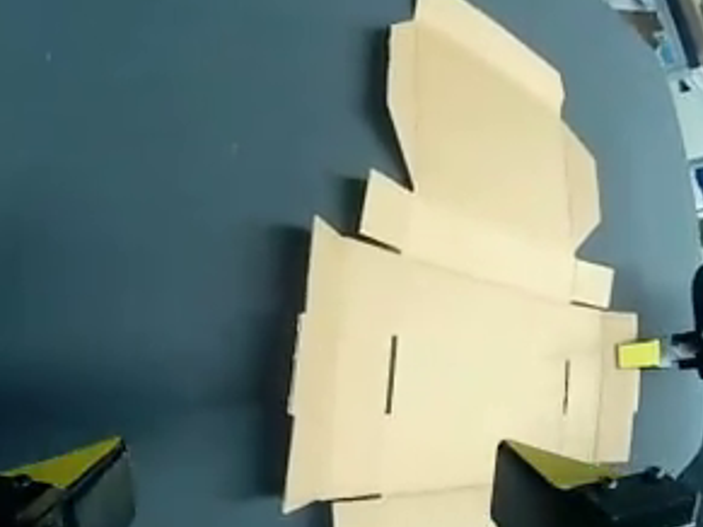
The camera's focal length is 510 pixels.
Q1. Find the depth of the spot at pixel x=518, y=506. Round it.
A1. Looks like 4 inches.

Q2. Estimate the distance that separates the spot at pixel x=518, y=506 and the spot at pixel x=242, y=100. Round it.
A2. I'd say 9 inches.

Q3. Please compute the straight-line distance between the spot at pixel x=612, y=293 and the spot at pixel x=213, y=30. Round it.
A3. About 17 inches, straight-line.

